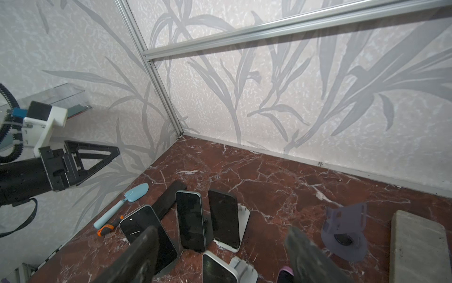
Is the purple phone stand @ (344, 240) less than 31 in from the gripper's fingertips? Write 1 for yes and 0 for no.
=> 1
